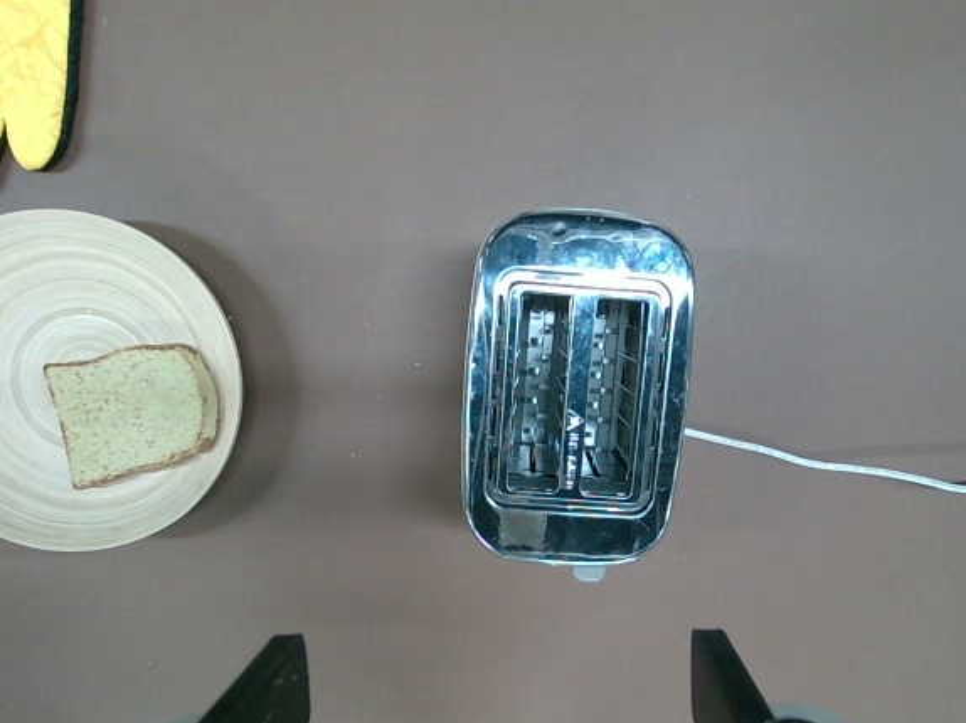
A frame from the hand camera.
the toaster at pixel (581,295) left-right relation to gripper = right
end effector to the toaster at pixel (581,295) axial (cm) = 28.7
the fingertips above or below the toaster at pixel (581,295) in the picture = below
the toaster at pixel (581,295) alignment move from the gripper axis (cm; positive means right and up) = 4.0, 10.2
